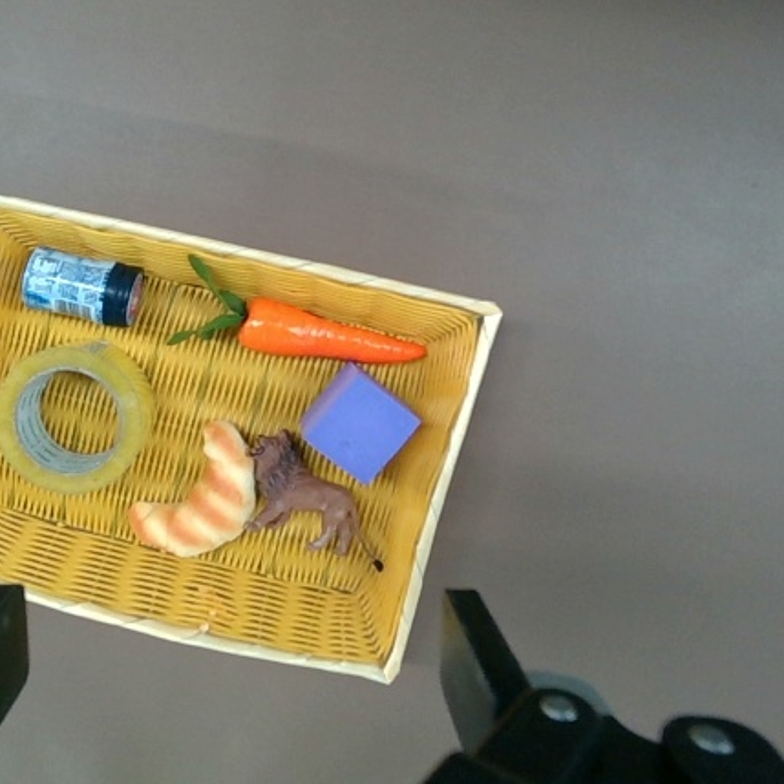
A robot computes the horizontal offset from the tape to the croissant in image pixels, with x increasing rightward. Is that offset negative or positive?
Answer: Positive
If you number the objects in this photo along a horizontal line so that the croissant gets a smaller number than the tape, do you start counting from the left or right?
Answer: Right
Which direction of camera yaw, right or left, would bring the yellow basket at pixel (x=260, y=596) closer to the middle of the image?
Answer: Left
